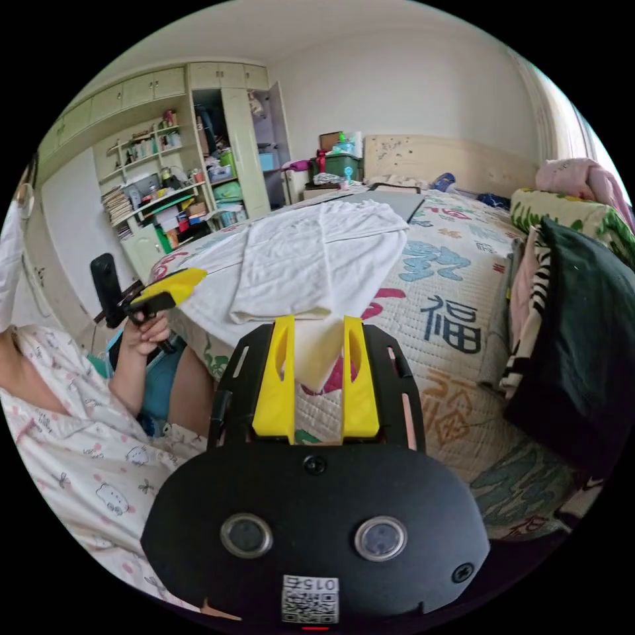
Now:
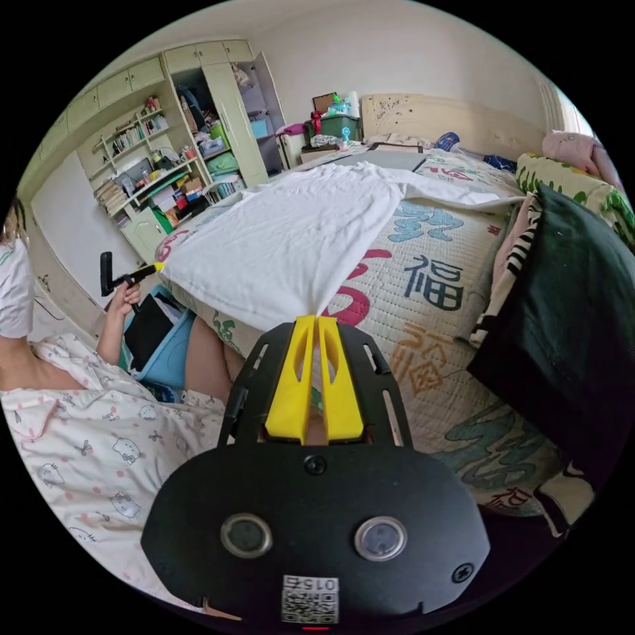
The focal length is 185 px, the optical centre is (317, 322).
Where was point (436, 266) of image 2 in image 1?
[452, 306]
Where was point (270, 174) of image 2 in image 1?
[272, 208]
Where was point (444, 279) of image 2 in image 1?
[461, 320]
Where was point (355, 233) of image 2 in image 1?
[368, 267]
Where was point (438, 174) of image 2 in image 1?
[439, 214]
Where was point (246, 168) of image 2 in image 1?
[250, 199]
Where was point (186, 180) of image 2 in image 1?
[191, 203]
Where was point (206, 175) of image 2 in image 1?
[211, 201]
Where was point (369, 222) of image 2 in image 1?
[380, 257]
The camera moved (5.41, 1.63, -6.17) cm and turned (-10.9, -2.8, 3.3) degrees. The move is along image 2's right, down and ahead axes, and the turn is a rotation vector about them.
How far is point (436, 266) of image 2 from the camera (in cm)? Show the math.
In image 1: (452, 306)
Lens distortion: too large to triangulate
Estimated depth ≈ 51.1 cm
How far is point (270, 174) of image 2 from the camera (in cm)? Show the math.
In image 1: (272, 208)
Lens distortion: too large to triangulate
Estimated depth ≈ 546.3 cm
